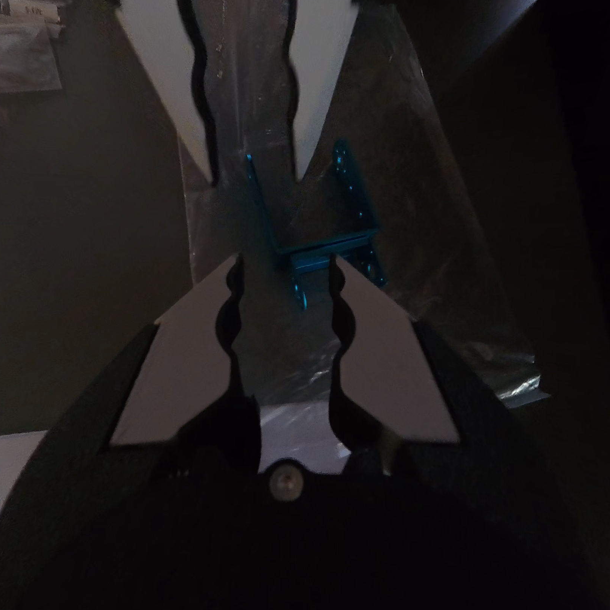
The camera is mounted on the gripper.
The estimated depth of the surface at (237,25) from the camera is 8 in.
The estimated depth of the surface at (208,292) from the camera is 4 in.
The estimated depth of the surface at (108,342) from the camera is 6 in.
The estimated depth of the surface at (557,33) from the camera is 9 in.
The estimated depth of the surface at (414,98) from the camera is 8 in.
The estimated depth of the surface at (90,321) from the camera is 6 in.
